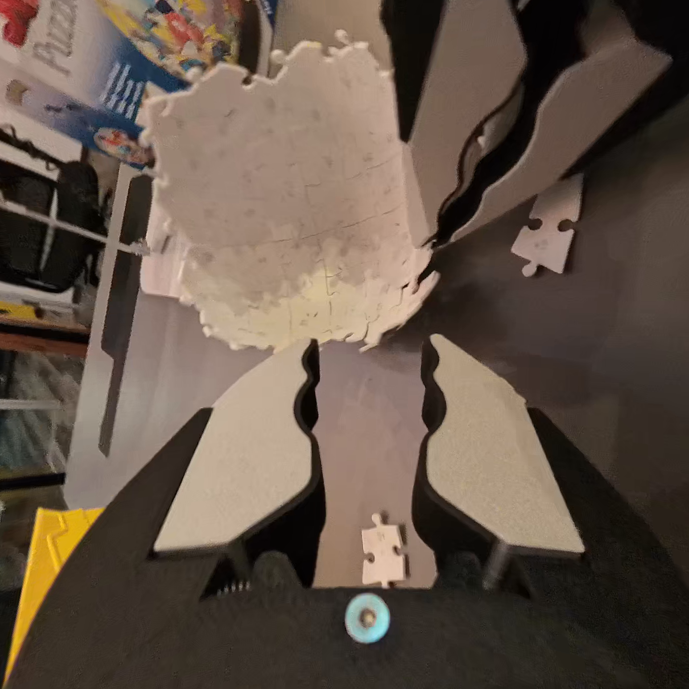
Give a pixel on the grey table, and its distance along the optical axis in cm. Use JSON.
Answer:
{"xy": [683, 357], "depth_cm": 11.6}

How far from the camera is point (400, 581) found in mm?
174

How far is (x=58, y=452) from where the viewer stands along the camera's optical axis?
11.376 feet

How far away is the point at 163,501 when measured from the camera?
0.069m

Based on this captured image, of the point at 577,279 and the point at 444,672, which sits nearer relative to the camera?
the point at 444,672

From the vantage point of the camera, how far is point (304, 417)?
98 millimetres

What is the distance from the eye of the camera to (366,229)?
202 mm

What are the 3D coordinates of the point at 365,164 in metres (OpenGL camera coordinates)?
(0.011, 0.088, -0.183)

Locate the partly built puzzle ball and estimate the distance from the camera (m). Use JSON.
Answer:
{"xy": [280, 200], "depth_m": 0.195}

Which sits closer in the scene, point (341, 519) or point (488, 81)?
point (488, 81)

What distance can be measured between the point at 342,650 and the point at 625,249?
0.159 metres

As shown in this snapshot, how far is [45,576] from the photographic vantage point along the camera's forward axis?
11.16 inches

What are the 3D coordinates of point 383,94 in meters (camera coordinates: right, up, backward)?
(0.018, 0.107, -0.163)

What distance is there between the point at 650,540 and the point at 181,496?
3.37 inches

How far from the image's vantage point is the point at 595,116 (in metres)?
0.107

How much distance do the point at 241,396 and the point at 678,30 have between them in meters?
0.142

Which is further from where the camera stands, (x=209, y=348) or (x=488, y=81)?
(x=209, y=348)

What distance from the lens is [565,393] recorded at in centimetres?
13.9

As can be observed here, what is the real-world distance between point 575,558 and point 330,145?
18.7cm
